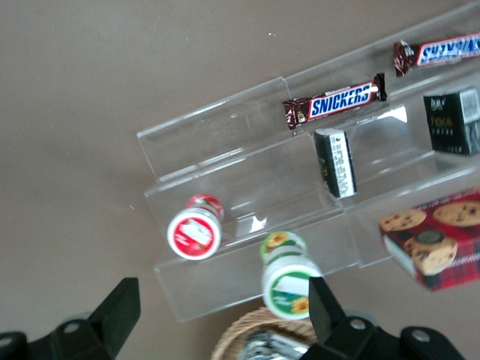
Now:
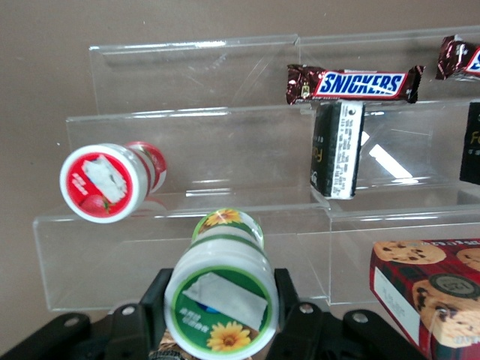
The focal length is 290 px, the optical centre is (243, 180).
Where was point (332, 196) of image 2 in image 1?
[341, 196]
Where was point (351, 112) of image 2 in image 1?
[337, 139]
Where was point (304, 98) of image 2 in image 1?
[301, 123]
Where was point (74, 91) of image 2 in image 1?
[133, 167]
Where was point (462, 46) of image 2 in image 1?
[408, 48]
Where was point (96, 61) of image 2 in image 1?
[142, 141]
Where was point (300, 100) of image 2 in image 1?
[299, 125]
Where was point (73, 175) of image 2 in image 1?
[176, 235]
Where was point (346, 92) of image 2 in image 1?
[332, 109]
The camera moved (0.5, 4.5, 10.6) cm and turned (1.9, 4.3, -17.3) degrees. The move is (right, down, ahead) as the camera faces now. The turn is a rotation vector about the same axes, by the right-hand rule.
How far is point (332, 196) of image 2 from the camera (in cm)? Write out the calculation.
Same point in image 1: (341, 196)
Lens distortion: small
With the camera's turn undone = (341, 196) rotated by (-1.9, -4.3, 17.3) degrees = (308, 230)
Shift in y = 230 - 196 = 34 px
Pixels from centre = 230 - 180 = 50 px
Depth = (focal length × move down - pixels from centre × move ahead) / shift = (290 × 4.5 - 50 × 10.6) / 34 = (1305 - 530) / 34 = 775 / 34 = 22.8 cm
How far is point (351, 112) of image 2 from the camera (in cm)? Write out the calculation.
Same point in image 1: (337, 139)
Lens distortion: small
With the camera's turn undone = (337, 139) rotated by (-1.9, -4.3, 17.3) degrees = (320, 175)
Shift in y = 175 - 112 = 63 px
Pixels from centre = 175 - 180 = -5 px
Depth = (focal length × move down - pixels from centre × move ahead) / shift = (290 × 4.5 - (-5) × 10.6) / 63 = (1305 - (-53)) / 63 = 1358 / 63 = 21.6 cm
